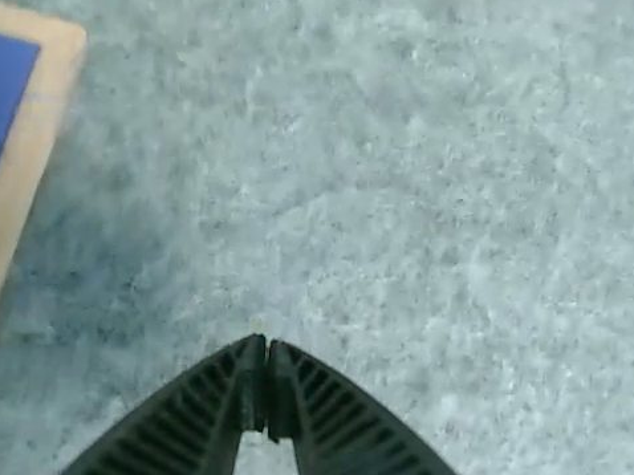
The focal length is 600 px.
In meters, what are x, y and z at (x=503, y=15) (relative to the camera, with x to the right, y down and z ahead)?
(0.067, -0.080, 0.217)

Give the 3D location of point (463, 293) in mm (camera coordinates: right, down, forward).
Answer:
(46, 18, 190)

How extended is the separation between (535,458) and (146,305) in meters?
0.125

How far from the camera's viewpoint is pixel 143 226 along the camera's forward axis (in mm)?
176

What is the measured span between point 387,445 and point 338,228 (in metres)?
0.100

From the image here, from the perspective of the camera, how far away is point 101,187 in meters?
0.176

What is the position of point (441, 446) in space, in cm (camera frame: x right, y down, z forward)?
(3.7, 6.2, 17.9)

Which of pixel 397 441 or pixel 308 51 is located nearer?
pixel 397 441

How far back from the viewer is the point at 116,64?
185 millimetres

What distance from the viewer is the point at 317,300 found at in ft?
0.594

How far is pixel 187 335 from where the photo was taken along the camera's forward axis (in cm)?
17.2

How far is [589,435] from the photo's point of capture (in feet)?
0.614

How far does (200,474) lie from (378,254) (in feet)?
0.363

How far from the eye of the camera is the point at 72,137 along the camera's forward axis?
17.8 cm

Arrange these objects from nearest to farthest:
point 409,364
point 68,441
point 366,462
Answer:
point 366,462
point 68,441
point 409,364

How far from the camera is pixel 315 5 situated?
20.3 cm

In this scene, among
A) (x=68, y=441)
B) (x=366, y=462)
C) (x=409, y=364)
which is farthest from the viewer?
(x=409, y=364)

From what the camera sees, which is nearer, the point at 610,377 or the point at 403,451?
the point at 403,451

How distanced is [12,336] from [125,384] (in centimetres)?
3.3

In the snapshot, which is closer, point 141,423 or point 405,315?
point 141,423

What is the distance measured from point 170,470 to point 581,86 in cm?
19.4

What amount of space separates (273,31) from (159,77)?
0.041m

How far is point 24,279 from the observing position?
167mm
